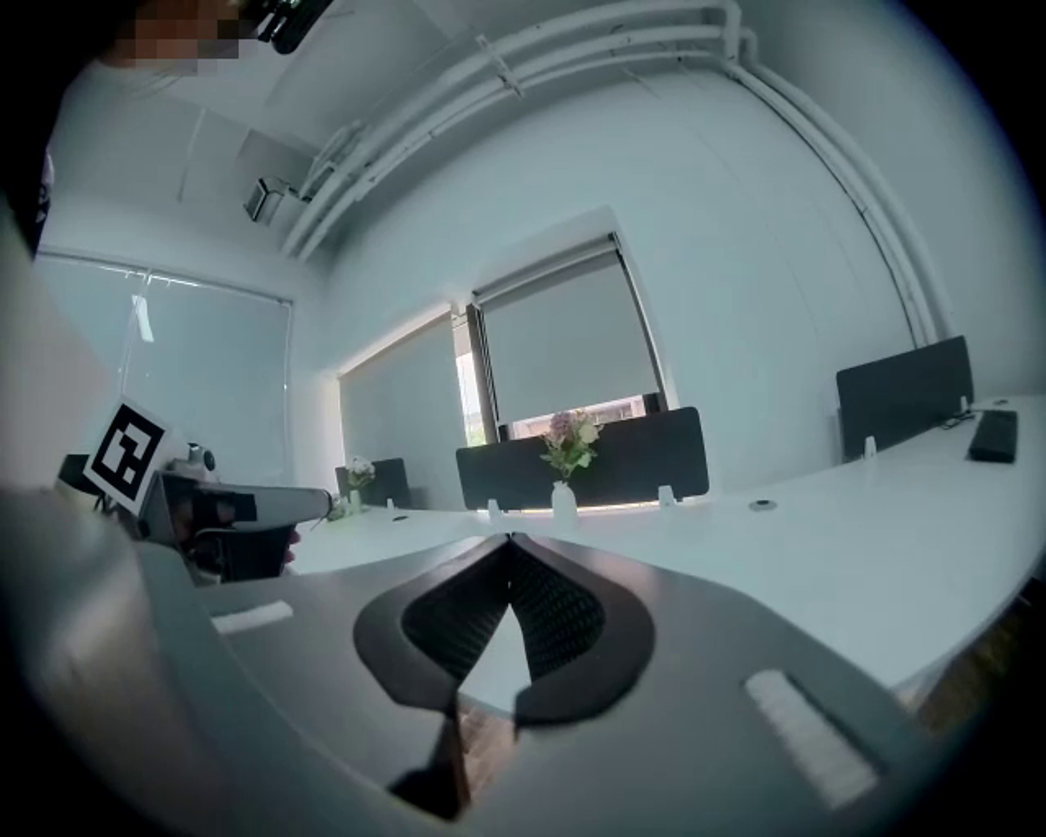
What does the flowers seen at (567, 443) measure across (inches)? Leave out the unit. 5.9
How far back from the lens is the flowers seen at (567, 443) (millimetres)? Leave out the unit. 573
